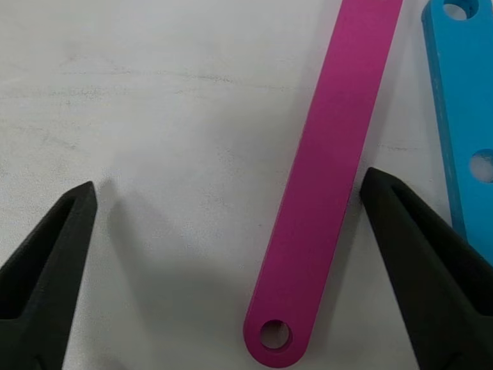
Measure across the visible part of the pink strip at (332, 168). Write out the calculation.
Actual size ≈ 1.7 cm
Opposite edges: (295, 158), (354, 175)
Size in pixels = √((354 - 295)² + (175 - 158)²) = 61 px
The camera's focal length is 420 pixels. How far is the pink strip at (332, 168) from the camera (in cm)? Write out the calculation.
Depth = focal length · actual size / size in pixels = 420 · 1.7 / 61 = 11.7 cm
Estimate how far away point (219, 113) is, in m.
0.135
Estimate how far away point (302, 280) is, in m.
0.114
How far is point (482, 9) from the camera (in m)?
0.121
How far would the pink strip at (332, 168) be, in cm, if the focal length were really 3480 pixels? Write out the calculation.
Depth = focal length · actual size / size in pixels = 3480 · 1.7 / 61 = 97.0 cm
